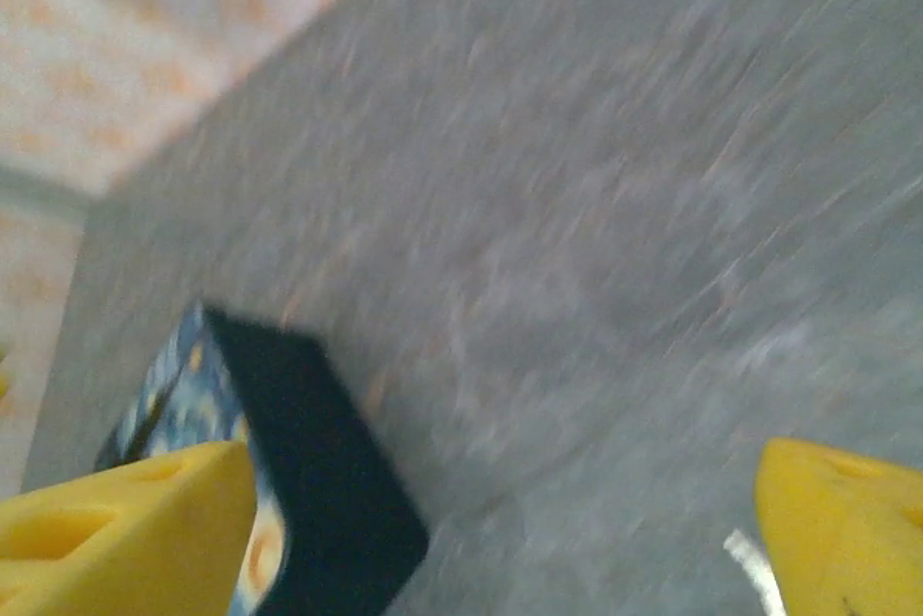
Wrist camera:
Input: Is the box at (317, 494) at a distance of less than 9cm from the tips of the gripper fingers? Return JSON.
Output: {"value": false}
